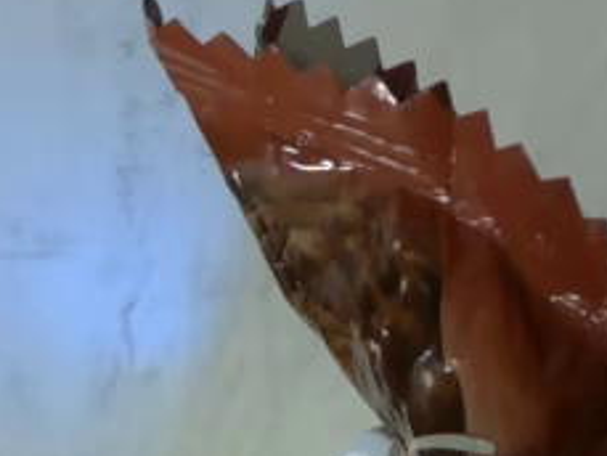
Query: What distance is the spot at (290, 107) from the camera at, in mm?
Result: 89 mm.
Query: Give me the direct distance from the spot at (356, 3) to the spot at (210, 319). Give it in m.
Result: Estimated: 0.114 m.
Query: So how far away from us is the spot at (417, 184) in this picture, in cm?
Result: It's roughly 8.1 cm from the lens.
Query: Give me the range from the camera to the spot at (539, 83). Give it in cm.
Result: Roughly 16.8 cm from the viewpoint.
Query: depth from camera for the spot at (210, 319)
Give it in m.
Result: I'd say 0.242 m.
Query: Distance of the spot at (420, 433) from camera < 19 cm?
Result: Yes
